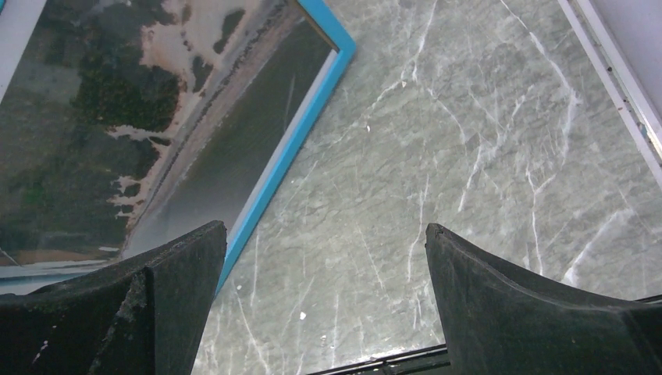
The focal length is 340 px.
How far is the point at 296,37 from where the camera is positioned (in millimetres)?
384

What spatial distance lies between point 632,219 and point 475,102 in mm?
203

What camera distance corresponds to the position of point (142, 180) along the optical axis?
1.181 ft

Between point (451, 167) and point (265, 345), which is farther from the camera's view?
point (265, 345)

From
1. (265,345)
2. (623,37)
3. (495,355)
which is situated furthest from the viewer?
(265,345)

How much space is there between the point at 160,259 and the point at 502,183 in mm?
380

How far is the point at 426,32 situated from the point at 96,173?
41.4 cm

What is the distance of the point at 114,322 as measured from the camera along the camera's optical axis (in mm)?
75

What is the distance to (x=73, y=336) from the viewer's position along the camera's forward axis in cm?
6.3

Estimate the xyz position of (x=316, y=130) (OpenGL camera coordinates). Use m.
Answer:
(-0.029, 0.077, -0.477)

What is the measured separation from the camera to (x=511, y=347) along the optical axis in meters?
0.074

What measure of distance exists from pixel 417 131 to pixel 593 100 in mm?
192

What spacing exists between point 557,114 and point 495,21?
0.449 feet

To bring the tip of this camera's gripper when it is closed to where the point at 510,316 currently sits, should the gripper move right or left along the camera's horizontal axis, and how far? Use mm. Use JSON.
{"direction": "right", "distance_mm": 44}

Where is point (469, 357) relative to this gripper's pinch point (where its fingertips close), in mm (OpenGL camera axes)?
(44, -31, 52)

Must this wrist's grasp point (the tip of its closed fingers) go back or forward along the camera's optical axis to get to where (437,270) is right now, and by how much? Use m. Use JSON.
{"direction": "back", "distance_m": 0.020}

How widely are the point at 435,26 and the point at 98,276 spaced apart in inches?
18.14

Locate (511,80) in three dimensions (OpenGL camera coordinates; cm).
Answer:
(20.7, 12.5, -39.9)

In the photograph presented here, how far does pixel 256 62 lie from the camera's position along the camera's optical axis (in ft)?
1.214

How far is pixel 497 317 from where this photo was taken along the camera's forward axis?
0.263 ft

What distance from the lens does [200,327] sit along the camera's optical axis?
0.391 feet

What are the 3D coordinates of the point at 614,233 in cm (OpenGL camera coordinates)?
(28.8, -5.0, -34.8)

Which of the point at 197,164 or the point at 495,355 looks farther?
the point at 197,164

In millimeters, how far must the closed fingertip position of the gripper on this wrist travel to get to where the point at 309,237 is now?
317

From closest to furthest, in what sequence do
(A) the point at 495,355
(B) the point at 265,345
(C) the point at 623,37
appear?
(A) the point at 495,355 < (C) the point at 623,37 < (B) the point at 265,345

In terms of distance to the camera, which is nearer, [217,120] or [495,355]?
[495,355]

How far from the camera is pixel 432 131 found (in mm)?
422
